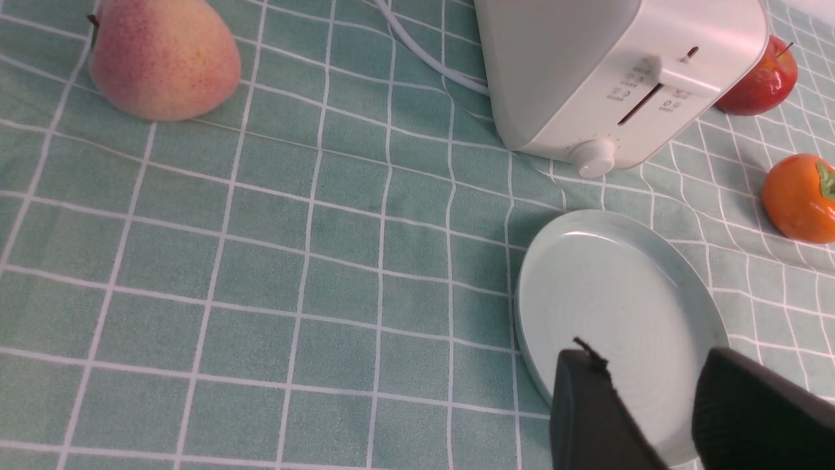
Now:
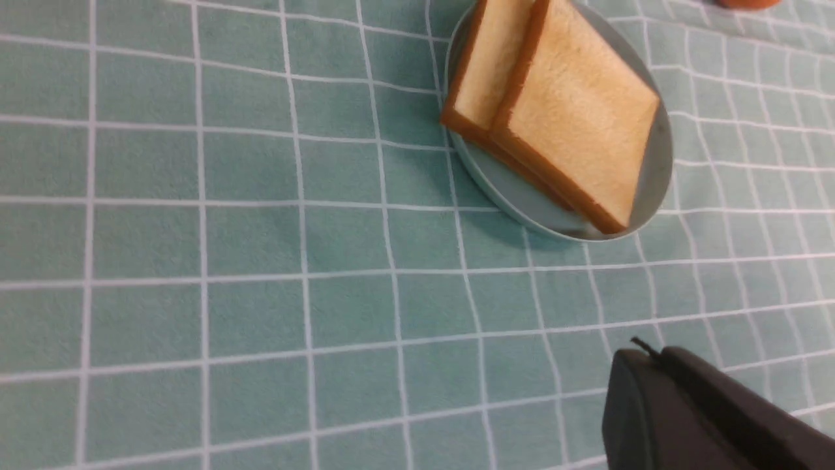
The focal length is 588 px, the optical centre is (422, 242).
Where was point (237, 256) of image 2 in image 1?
[309, 442]
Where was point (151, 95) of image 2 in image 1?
[261, 281]
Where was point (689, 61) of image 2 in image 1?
[749, 286]
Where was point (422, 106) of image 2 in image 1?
[494, 307]
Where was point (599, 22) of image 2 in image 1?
[665, 245]
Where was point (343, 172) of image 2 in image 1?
[416, 366]
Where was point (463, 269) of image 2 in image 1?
out of view
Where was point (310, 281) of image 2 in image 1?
out of view
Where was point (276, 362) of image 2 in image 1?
out of view
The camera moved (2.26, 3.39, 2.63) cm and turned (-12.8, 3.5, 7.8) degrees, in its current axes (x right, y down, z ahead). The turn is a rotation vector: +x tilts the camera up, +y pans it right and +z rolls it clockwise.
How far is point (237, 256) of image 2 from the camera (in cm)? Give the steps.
In image 1: (309, 442)
Lens distortion: small
Without the rotation = (309, 442) rotated by (12.8, -3.5, -7.8) degrees = (297, 321)
Shift in y = 321 − 256 = 65 px
Pixels from centre = 321 − 242 = 79 px
Depth = (focal length × move down − pixels from centre × move ahead) / shift = (588 × 3.39 − 79 × 2.63) / 65 = (1993.32 − 207.77) / 65 = 1785.55 / 65 = 27.5 cm
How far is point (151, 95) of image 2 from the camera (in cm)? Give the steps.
In image 1: (261, 281)
Lens distortion: small
Without the rotation = (261, 281) rotated by (12.8, -3.5, -7.8) degrees = (218, 173)
Shift in y = 173 − 95 = 78 px
Pixels from centre = 173 − 242 = -69 px
Depth = (focal length × move down − pixels from centre × move ahead) / shift = (588 × 3.39 − (-69) × 2.63) / 78 = (1993.32 − (-181.47)) / 78 = 2174.79 / 78 = 27.9 cm
